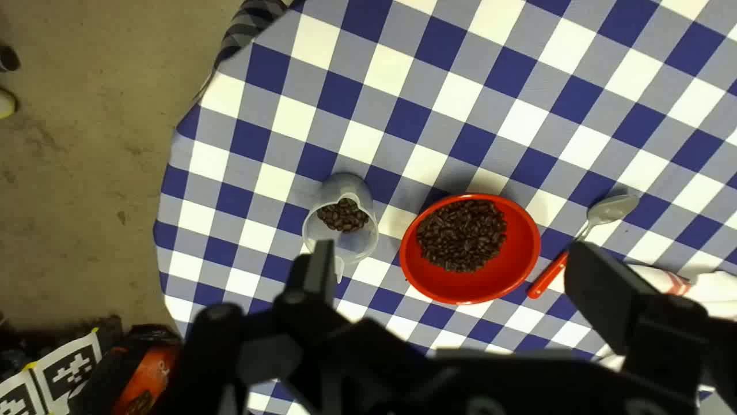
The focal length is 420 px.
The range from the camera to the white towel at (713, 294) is 58 cm.
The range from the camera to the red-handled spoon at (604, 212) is 51 cm.
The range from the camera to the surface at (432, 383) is 8 cm.
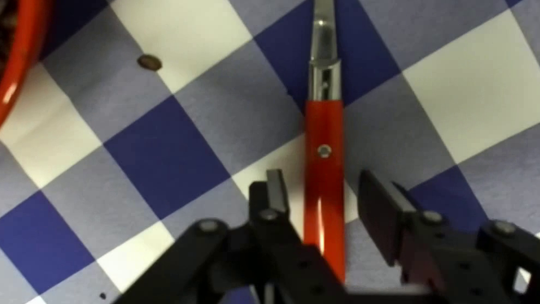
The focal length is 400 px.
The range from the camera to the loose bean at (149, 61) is 16 cm.
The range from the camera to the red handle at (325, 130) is 16 cm.
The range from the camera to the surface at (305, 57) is 16 cm.
